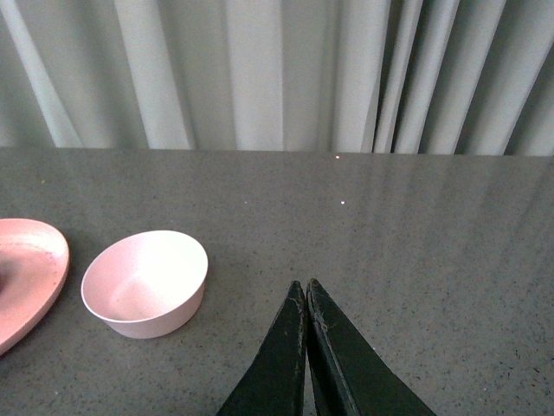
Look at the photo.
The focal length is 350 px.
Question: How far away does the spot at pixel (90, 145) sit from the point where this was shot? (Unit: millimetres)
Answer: 662 millimeters

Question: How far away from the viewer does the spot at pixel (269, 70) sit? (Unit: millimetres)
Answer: 556 millimeters

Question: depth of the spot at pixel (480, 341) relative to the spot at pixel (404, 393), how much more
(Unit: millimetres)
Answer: 263 millimeters

